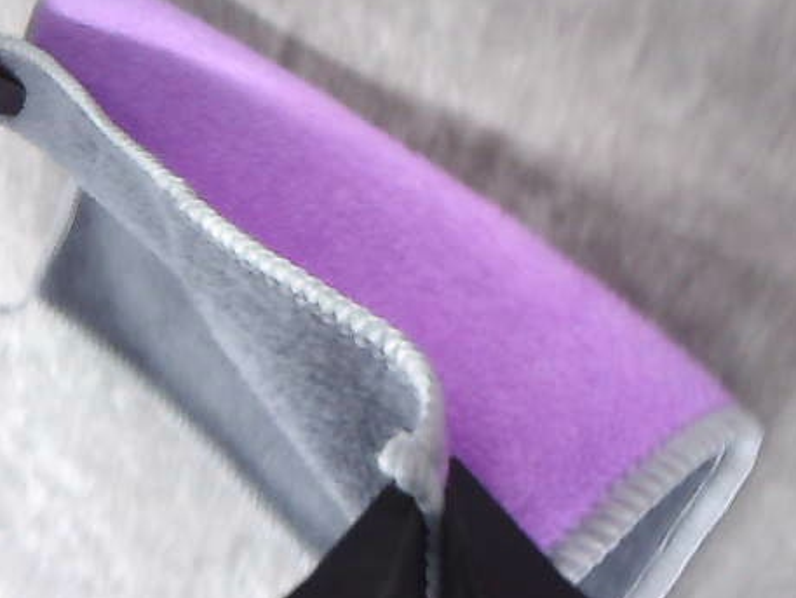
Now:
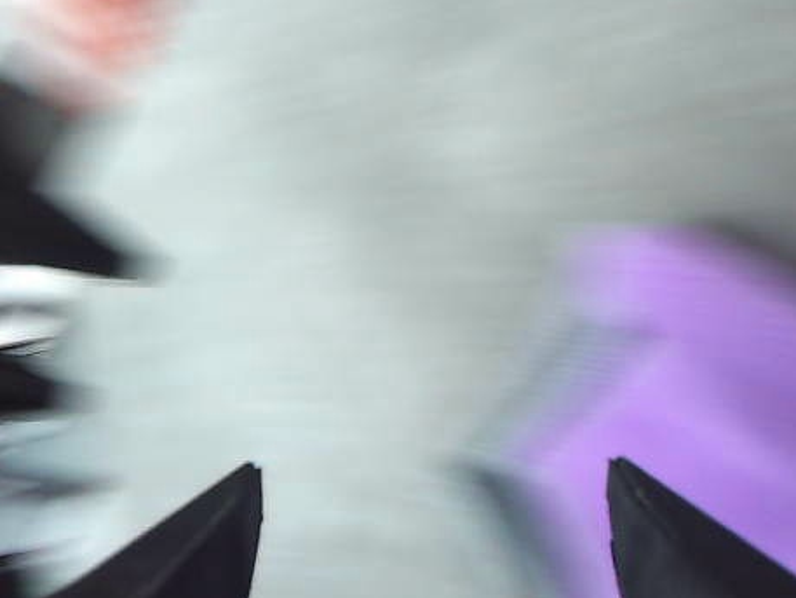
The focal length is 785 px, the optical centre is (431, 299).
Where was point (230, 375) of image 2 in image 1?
out of view
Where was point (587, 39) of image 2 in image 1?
out of view
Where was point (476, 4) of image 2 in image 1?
out of view
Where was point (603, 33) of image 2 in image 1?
out of view
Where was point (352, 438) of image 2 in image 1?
out of view
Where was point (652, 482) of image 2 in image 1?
on the gripper
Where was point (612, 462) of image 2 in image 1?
on the gripper
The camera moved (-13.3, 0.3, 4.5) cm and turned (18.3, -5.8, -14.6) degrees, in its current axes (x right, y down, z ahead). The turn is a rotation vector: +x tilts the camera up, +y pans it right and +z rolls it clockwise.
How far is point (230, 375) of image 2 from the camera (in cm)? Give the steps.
In image 1: out of view, so can't triangulate
Depth ≈ 40.4 cm
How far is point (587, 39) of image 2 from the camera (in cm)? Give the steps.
In image 1: out of view, so can't triangulate
Depth ≈ 30.0 cm
